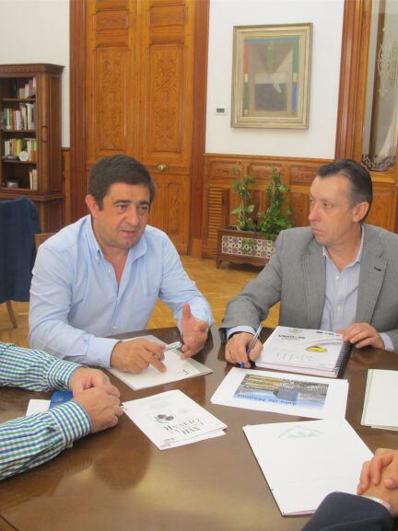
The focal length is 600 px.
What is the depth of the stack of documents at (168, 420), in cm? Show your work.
Edge pixels: (123, 403), (226, 427)
Real size ≈ 24.6 cm
Size in the image = √((226 - 123)² + (427 - 403)²) = 106 px
Distance = focal length · real size / size in the image = 600 · 24.6 / 106 = 139.2 cm
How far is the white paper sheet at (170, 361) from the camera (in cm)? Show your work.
Edge pixels: (109, 370), (212, 372)
Real size ≈ 28.7 cm
Size in the image = √((212 - 109)² + (372 - 370)²) = 103 px
Distance = focal length · real size / size in the image = 600 · 28.7 / 103 = 167.2 cm
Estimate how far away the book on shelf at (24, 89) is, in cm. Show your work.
Edge pixels: (29, 78), (29, 98)
Real size ≈ 24.0 cm
Size in the image = 98 - 78 = 20 px
Distance = focal length · real size / size in the image = 600 · 24.0 / 20 = 720.0 cm
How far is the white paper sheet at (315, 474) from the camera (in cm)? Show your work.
Edge pixels: (254, 454), (372, 454)
Real size ≈ 24.0 cm
Size in the image = 372 - 254 = 118 px
Distance = focal length · real size / size in the image = 600 · 24.0 / 118 = 122.0 cm
